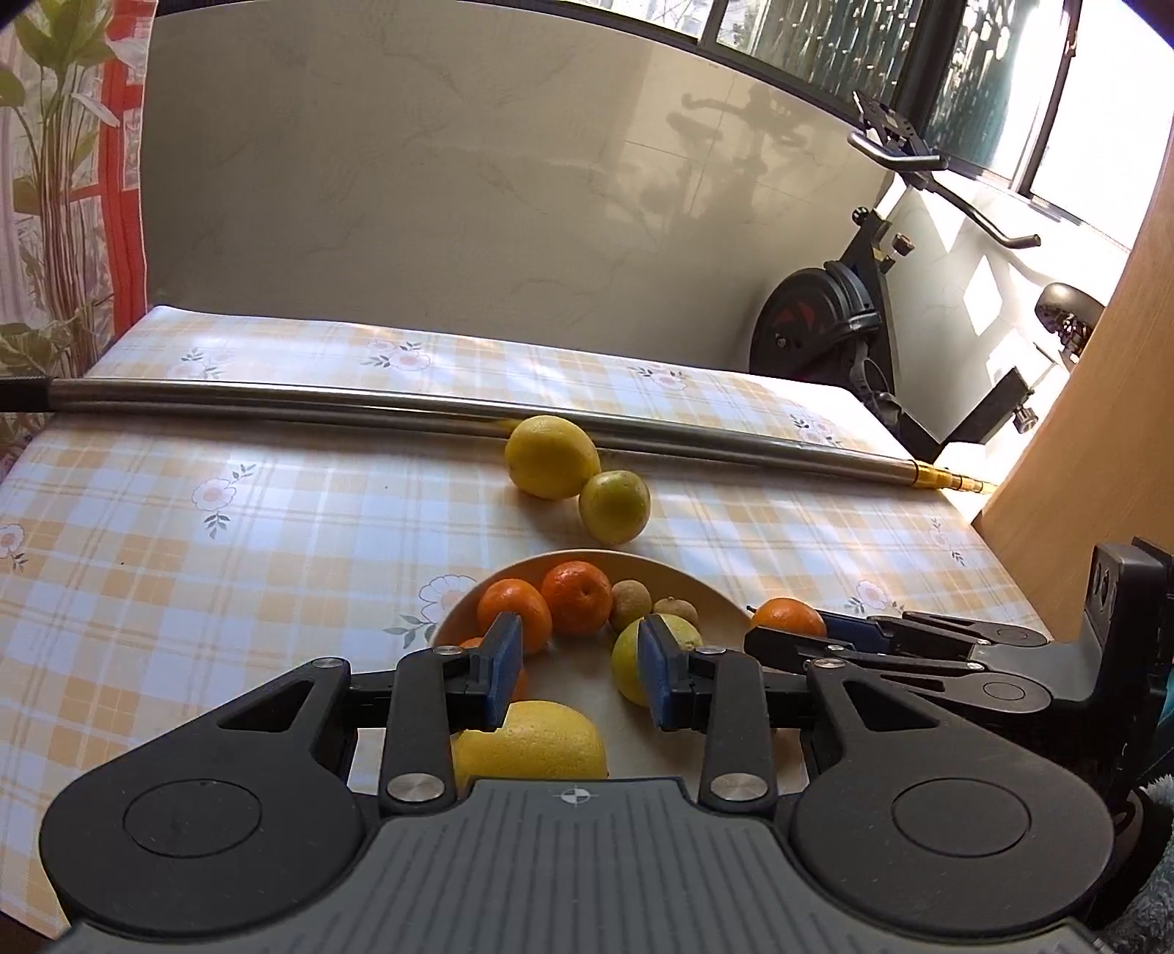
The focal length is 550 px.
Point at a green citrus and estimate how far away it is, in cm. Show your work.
Location: (615, 507)
Endpoints: (602, 473), (629, 541)
Span in pixels = sqrt((629 - 602)^2 + (541 - 473)^2) = 73 px
Real span ≈ 4.6 cm
Depth = focal length * real span / span in pixels = 550 * 4.6 / 73 = 34.7 cm
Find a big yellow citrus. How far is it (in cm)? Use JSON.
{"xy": [530, 742], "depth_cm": 18.7}
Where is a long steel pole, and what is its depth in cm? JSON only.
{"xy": [441, 419], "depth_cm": 39.3}
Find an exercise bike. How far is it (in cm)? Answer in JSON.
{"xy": [844, 331], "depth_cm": 115.5}
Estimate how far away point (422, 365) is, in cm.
48.0
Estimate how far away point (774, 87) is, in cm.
114.6
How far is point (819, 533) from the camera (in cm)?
42.9
